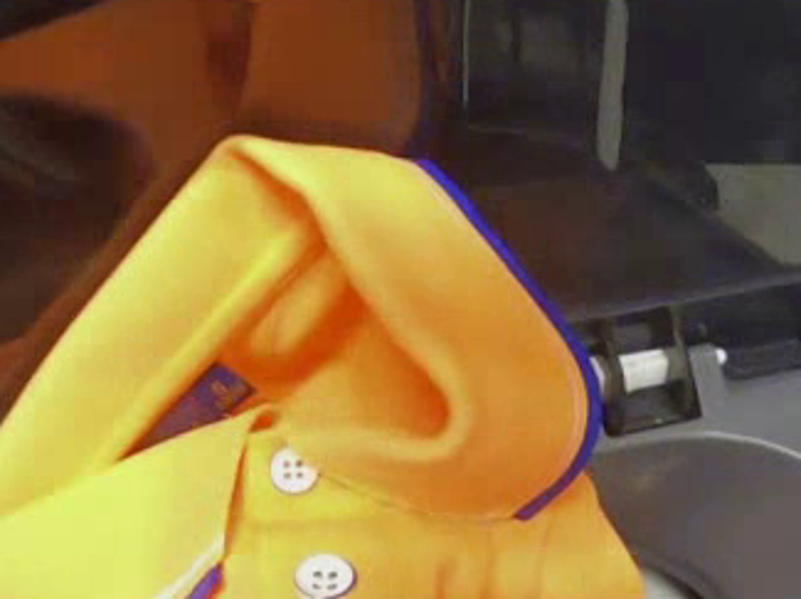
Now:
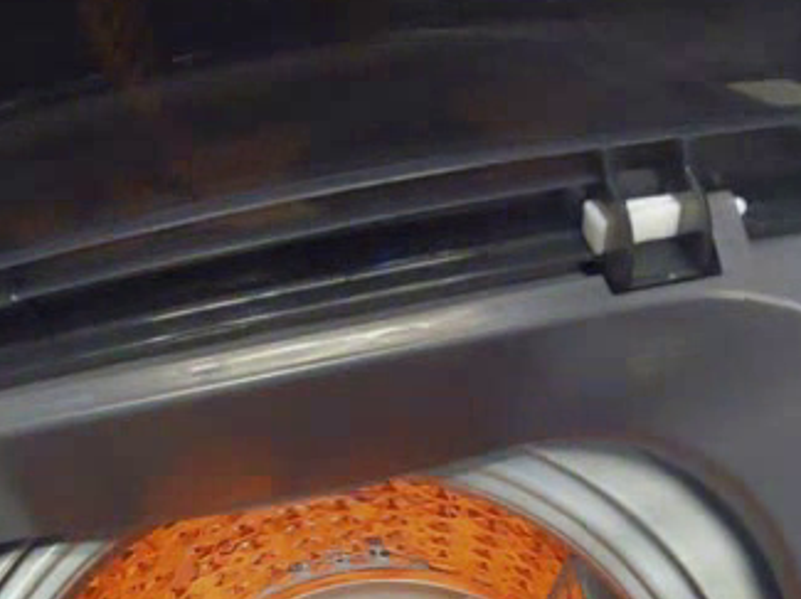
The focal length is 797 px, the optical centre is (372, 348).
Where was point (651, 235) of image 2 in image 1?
[642, 384]
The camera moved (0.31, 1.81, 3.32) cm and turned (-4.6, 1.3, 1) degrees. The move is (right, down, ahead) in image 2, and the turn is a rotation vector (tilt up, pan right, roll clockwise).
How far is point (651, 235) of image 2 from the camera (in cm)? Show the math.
In image 1: (642, 384)
Lens distortion: too large to triangulate
Depth by eye ≈ 19.1 cm
